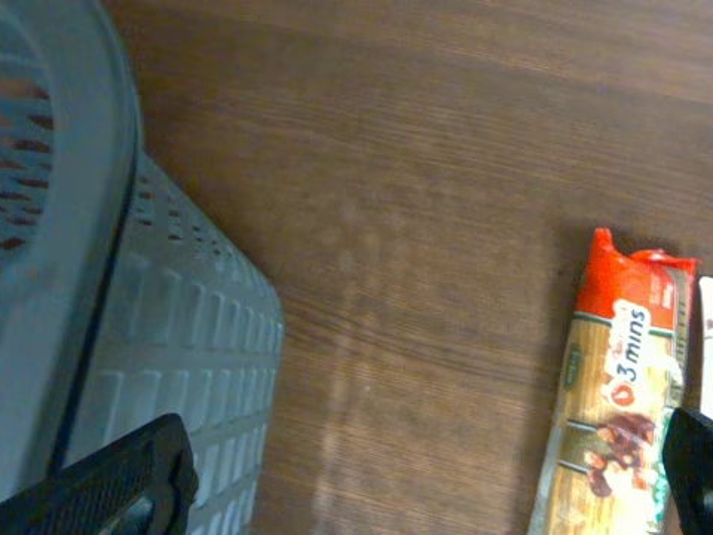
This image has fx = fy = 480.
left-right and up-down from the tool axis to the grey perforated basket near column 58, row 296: 7 centimeters left, 3 centimeters up
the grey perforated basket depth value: 9 centimeters
